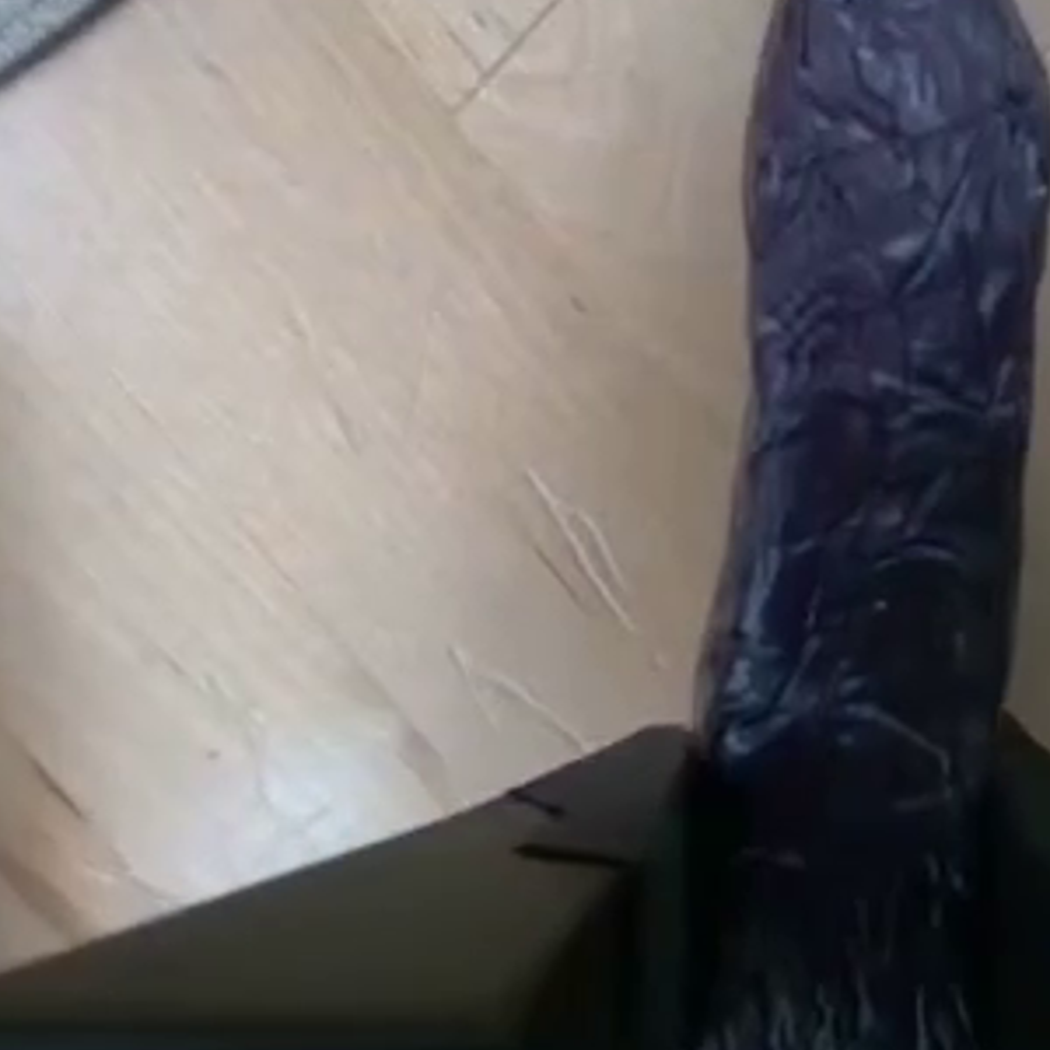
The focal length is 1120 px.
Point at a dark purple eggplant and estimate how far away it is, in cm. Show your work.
Pixel: (897, 138)
Opposite edges: (724, 569), (1014, 589)
Size in pixels = √((1014 − 724)² + (589 − 569)²) = 291 px
True size ≈ 2.1 cm
Distance = focal length × true size / size in pixels = 1120 × 2.1 / 291 = 8.1 cm
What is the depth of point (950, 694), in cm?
8.0
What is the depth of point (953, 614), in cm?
8.0
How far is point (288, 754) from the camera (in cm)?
12.4
